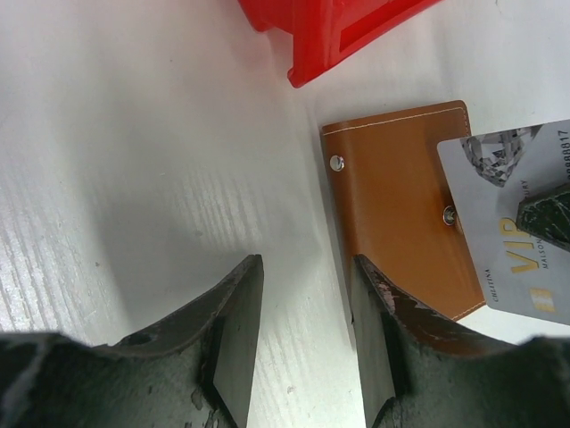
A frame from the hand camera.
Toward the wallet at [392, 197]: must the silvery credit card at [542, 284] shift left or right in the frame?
Left.
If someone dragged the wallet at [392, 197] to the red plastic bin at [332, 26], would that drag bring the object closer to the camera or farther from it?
Closer.
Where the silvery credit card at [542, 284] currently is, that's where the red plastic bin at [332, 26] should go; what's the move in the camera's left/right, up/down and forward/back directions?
Right by 87 mm / down by 84 mm / forward by 40 mm.
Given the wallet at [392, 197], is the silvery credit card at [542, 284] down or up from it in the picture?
Down.
